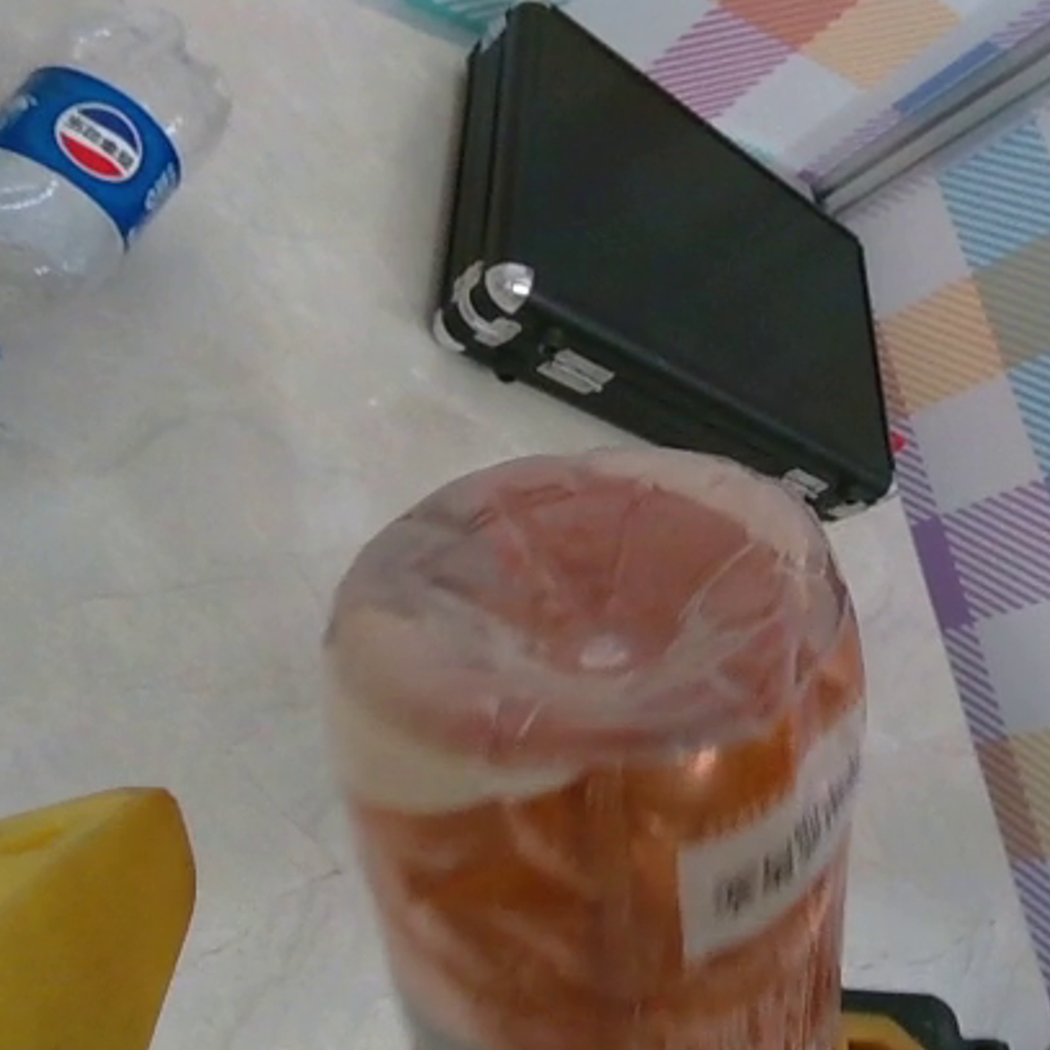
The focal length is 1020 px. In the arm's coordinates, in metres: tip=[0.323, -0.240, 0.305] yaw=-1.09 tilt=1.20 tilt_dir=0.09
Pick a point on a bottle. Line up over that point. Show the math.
Bottle: at (45, 199)
Spot straight below the gripper: (644, 843)
Offset right in the image ≈ -0.048 m
Offset up in the image ≈ 0.224 m
Image right, in the arm's axes = (cos(yaw), sin(yaw)) = (cos(-1.09), sin(-1.09)) = (0.462, -0.887)
Image up, in the arm's axes = (-sin(yaw), cos(yaw)) = (0.887, 0.462)
Move = offset right × image right + offset up × image up = -0.048 × (0.462, -0.887) + 0.224 × (0.887, 0.462) = (0.177, 0.146) m
New position = tip + move = (0.323, -0.240) + (0.177, 0.146) = (0.500, -0.094) m
Length of the move = √(0.177² + 0.146²) = 0.229 m
Lined up to begin with (within 0.02 m)? 0.229 ≥ 0.02, so no
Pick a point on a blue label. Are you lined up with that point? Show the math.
Blue label: at (68, 119)
Spot straight below the gripper: (644, 843)
Offset right in the image ≈ -0.052 m
Offset up in the image ≈ 0.254 m
Image right, in the arm's axes = (cos(yaw), sin(yaw)) = (cos(-1.09), sin(-1.09)) = (0.462, -0.887)
Image up, in the arm's axes = (-sin(yaw), cos(yaw)) = (0.887, 0.462)
Move = offset right × image right + offset up × image up = -0.052 × (0.462, -0.887) + 0.254 × (0.887, 0.462) = (0.201, 0.163) m
New position = tip + move = (0.323, -0.240) + (0.201, 0.163) = (0.524, -0.077) m
Length of the move = √(0.201² + 0.163²) = 0.259 m
Lined up (within 0.02 m)? 0.259 ≥ 0.02, so no
